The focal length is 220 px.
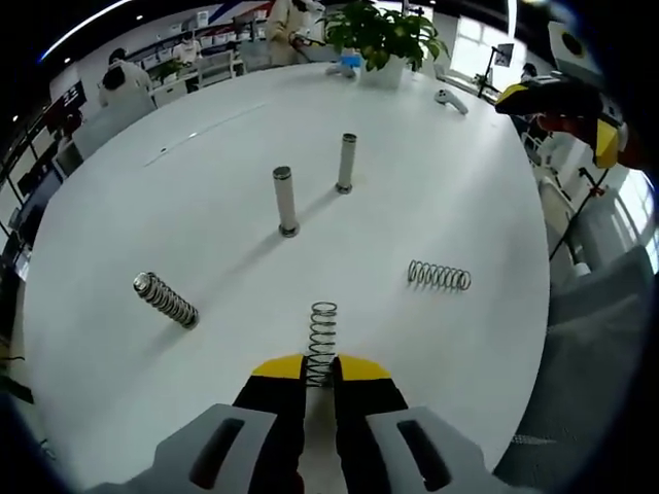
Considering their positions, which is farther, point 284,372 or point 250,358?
point 250,358

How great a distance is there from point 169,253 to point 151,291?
9.2cm

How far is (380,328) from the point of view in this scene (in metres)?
0.13

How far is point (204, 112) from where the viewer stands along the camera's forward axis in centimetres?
38.3

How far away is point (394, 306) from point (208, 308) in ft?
0.43

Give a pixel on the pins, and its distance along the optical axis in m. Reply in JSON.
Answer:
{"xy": [285, 201], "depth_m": 0.143}

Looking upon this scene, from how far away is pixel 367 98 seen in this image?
42.0cm

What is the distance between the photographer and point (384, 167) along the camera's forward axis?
236 mm

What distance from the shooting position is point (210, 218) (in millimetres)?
183

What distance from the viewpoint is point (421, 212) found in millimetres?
195

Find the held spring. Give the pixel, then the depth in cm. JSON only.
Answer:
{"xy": [321, 329], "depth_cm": 13.2}

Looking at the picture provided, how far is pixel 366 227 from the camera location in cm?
18.0

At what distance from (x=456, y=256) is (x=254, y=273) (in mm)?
169

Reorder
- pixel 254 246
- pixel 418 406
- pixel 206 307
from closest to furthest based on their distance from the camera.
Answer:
pixel 418 406 → pixel 206 307 → pixel 254 246

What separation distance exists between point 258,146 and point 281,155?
4.6 cm

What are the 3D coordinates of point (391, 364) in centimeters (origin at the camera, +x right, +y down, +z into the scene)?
(4.3, 6.8, 12.0)

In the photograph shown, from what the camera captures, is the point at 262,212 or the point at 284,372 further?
the point at 262,212

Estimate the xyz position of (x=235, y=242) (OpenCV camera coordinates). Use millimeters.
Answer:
(-73, -11, 168)

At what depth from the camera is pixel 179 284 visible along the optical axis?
0.475 feet
